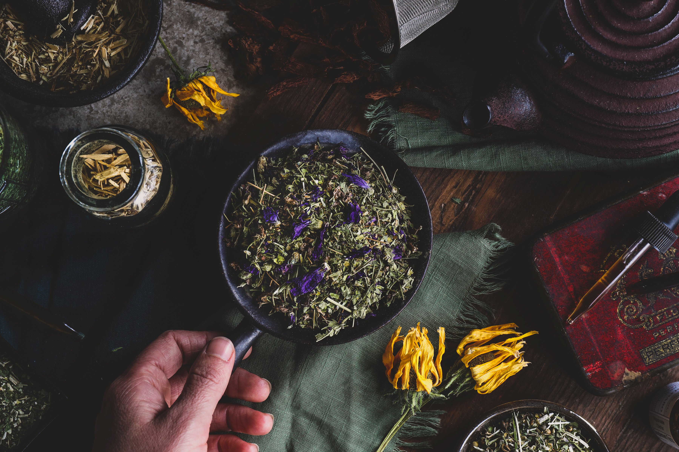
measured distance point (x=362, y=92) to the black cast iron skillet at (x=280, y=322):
202mm
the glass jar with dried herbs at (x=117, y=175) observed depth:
408mm
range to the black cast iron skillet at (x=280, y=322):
398mm
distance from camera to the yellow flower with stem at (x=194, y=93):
425mm
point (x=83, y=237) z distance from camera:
456mm
